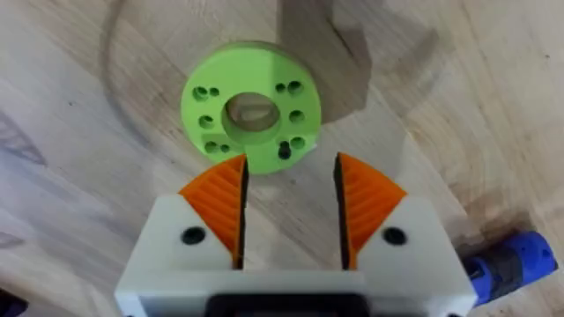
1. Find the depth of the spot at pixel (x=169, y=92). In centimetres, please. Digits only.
21.5
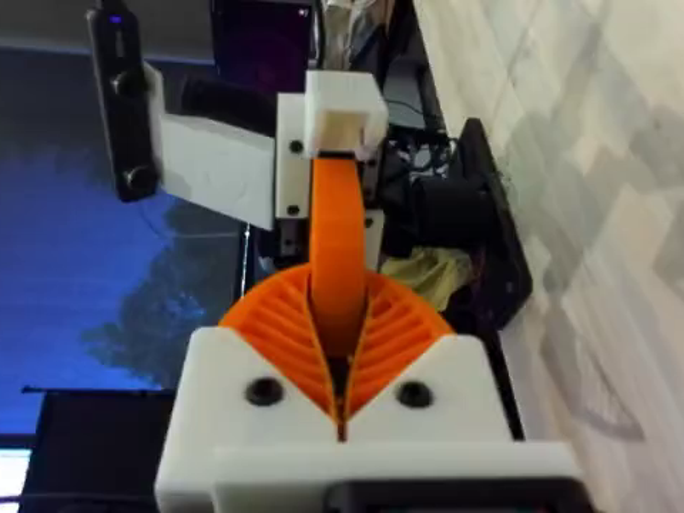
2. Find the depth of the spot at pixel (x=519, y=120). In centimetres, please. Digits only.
42.5
